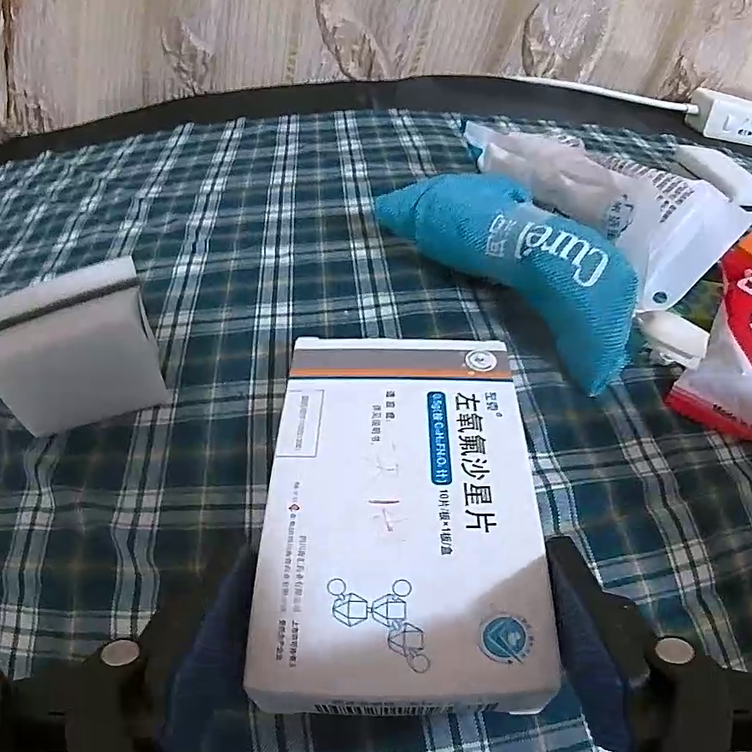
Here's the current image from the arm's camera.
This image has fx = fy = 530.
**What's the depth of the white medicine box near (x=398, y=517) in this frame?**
About 11.4 centimeters

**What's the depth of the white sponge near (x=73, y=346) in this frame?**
About 12.6 centimeters

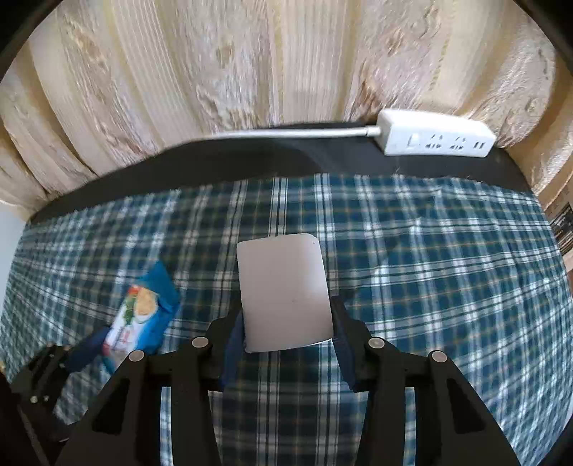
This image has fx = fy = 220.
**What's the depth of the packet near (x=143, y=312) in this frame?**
About 13.0 centimeters

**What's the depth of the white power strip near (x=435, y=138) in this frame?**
About 18.6 centimeters

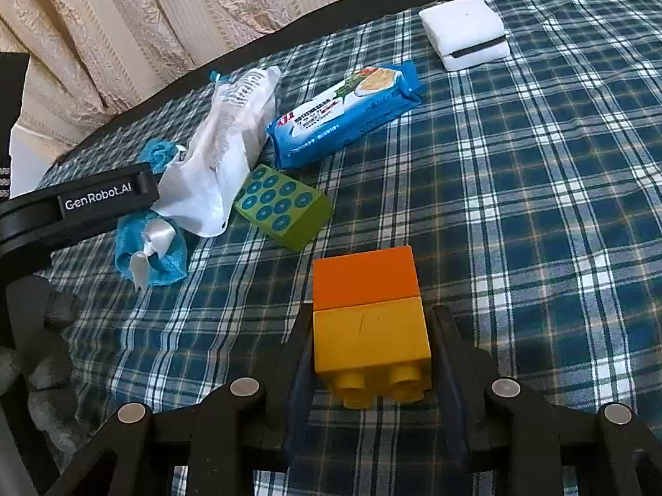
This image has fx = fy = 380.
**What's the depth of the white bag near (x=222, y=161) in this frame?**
About 19.6 centimeters

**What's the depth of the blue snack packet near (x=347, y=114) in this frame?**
About 20.3 centimeters

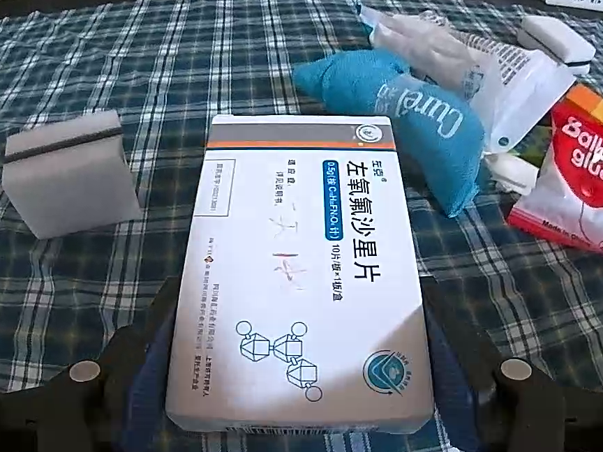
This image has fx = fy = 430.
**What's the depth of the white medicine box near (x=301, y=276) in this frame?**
About 10.9 centimeters

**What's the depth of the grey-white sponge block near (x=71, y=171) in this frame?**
About 14.8 centimeters

